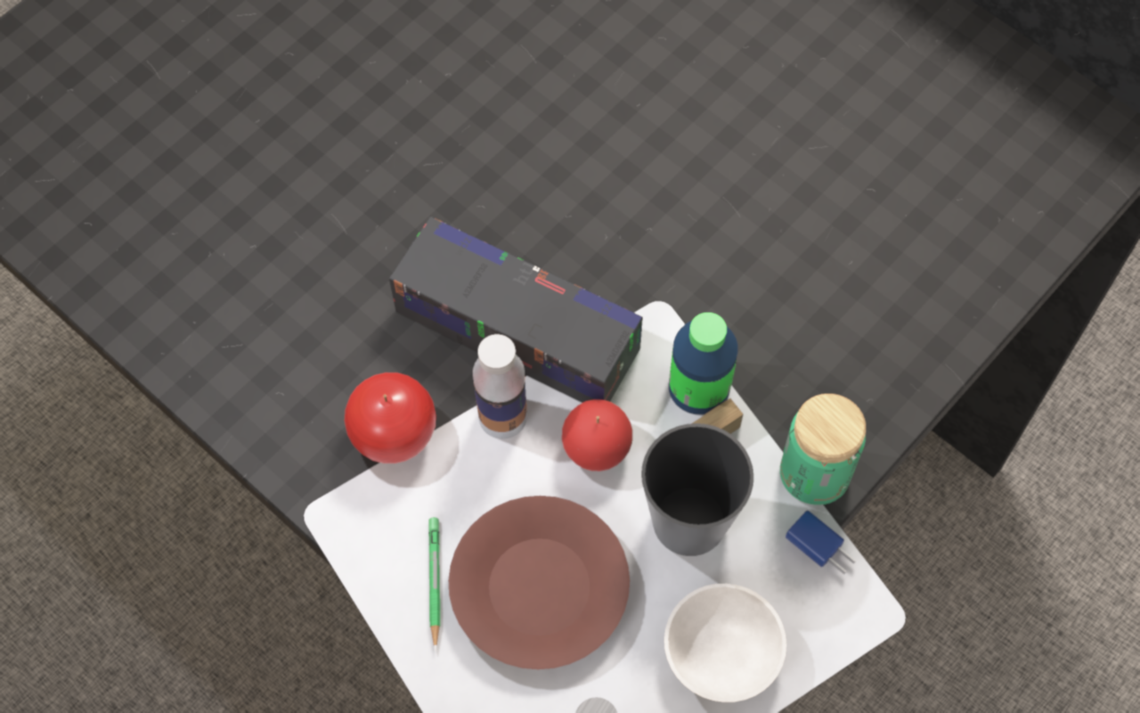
1. I'm wondering how far the jar at 823,449 is from the bottle at 702,364. [feet] Tell me briefly.
Around 0.4 feet.
2. Depth to point 357,626, please. [feet] Answer in a sentence.
I'd say 7.5 feet.
3. How far away from the viewer does the bottle at 702,364 sit? [feet] Answer in a sentence.
I'd estimate 4.7 feet.
4. What distance separates the plate at 539,582 from the camera? [feet] Tell me briefly.
About 4.7 feet.
5. Depth-wise, which is further back, point 741,48 or point 608,356? Answer in a sentence.
I think point 741,48.
6. For this image, determine the depth of the jar at 823,449. [feet] Answer in a sentence.
It's about 4.5 feet away.
7. From the camera's point of view, which is nearer: point 1075,225 or point 1053,647? Answer in a sentence.
That's point 1075,225.
8. How far is point 1097,35 from me, looking through this camera? [feet] Answer in a sentence.
I'd say 5.3 feet.
